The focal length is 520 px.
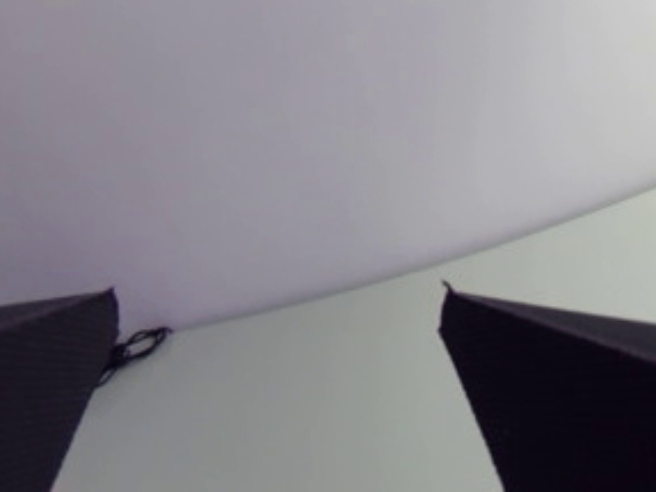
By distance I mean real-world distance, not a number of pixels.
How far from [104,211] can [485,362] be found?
843 millimetres

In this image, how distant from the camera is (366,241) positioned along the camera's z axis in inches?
33.07

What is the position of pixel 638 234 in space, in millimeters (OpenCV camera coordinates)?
(463, 0, 675)

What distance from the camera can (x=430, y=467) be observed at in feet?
1.43

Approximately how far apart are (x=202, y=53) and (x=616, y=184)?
72.6cm

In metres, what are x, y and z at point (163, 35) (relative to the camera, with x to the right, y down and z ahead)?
(-0.252, -0.321, 0.725)

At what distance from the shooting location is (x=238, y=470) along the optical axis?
1.664 feet

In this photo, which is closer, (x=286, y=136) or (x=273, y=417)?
(x=273, y=417)

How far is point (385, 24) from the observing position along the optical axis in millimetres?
723

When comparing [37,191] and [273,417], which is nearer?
[273,417]

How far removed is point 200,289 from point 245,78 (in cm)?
36.4

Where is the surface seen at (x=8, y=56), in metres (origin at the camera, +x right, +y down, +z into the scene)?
(-0.550, -0.313, 0.728)

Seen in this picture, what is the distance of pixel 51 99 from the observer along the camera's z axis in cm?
75.6

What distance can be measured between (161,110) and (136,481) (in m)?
0.55

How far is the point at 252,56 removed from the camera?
2.426ft

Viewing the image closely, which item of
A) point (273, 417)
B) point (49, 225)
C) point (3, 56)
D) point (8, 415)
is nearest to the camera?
point (8, 415)

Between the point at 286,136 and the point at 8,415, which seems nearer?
the point at 8,415

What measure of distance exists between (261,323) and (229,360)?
106mm

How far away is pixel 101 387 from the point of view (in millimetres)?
760

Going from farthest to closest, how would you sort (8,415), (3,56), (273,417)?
(3,56)
(273,417)
(8,415)

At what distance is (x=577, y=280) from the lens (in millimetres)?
638

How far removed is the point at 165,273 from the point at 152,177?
171mm

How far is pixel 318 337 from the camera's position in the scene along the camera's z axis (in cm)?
74.5
